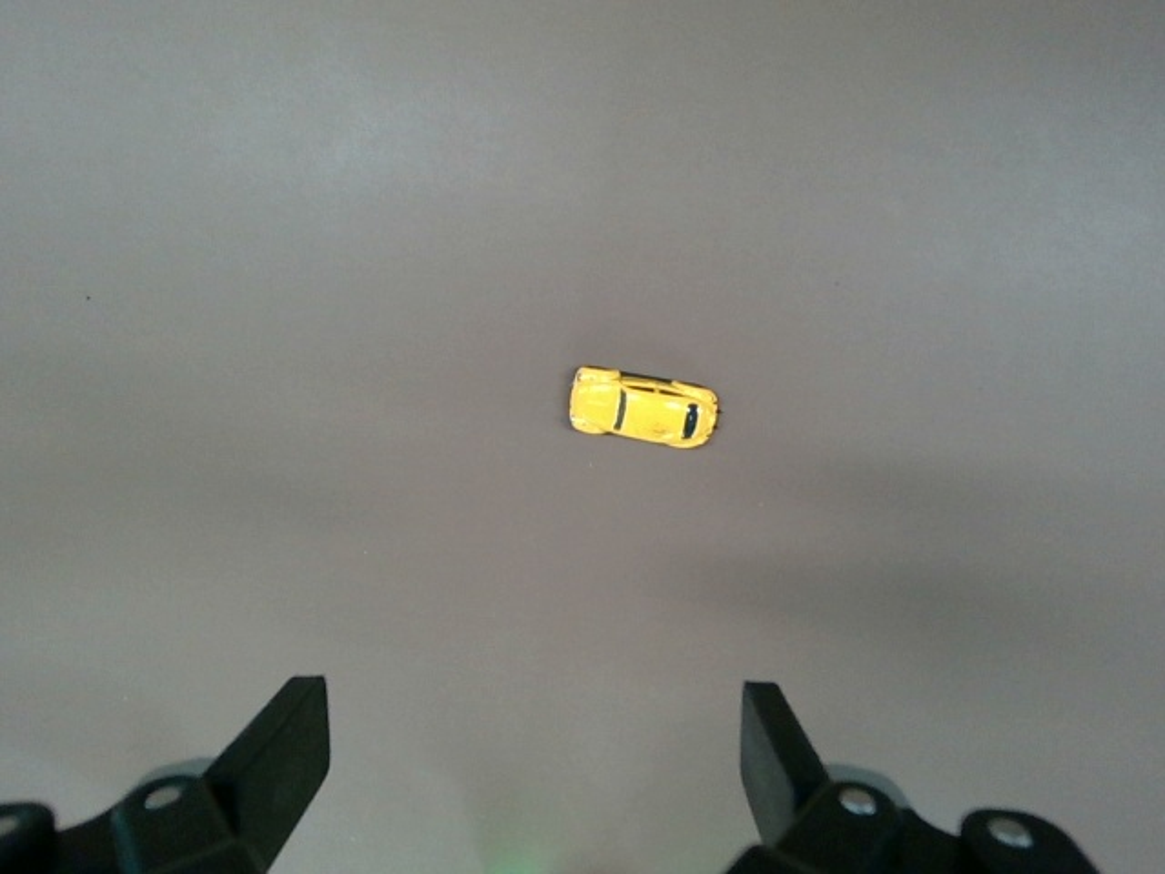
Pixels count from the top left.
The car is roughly 0.05 metres across.
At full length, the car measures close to 0.11 metres.
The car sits 0.49 metres from the camera.
